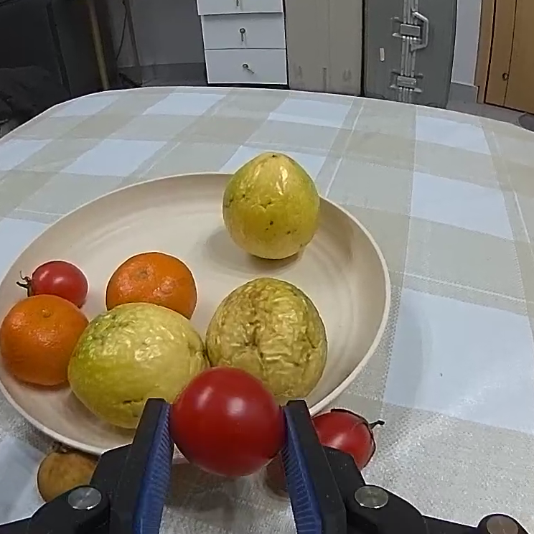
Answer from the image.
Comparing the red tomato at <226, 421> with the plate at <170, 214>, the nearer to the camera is the red tomato.
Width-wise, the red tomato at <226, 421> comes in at 3 cm.
